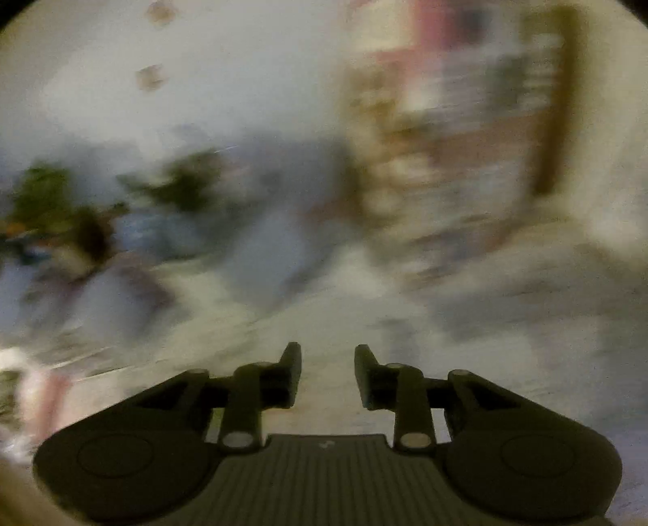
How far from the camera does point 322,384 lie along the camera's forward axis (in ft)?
0.700

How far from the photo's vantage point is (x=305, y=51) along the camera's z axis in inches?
9.19

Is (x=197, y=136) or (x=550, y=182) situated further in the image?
(x=197, y=136)

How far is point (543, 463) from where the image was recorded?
0.041 metres

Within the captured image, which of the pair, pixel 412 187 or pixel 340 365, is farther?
pixel 340 365

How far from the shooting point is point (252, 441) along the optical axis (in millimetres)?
54

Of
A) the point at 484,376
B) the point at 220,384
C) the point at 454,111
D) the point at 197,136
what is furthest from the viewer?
the point at 197,136

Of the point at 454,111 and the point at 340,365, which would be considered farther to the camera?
the point at 340,365

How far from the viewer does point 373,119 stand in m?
0.216

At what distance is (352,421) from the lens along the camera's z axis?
0.611 ft

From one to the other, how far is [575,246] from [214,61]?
375 millimetres

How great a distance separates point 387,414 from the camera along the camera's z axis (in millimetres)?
181

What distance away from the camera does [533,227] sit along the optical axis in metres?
0.214

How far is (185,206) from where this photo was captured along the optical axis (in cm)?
22.4

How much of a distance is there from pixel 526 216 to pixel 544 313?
99 mm

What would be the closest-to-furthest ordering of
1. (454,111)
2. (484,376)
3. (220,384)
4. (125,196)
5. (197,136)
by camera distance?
(220,384) < (454,111) < (484,376) < (197,136) < (125,196)

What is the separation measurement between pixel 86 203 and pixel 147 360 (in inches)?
9.14

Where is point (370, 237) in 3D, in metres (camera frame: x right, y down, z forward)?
(0.041, -0.041, 0.279)

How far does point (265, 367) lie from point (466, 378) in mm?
64

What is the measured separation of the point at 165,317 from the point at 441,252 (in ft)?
1.076

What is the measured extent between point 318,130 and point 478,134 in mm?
198

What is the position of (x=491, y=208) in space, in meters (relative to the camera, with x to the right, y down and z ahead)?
(0.117, -0.052, 0.187)

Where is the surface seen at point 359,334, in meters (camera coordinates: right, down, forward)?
(0.025, 0.041, 0.228)
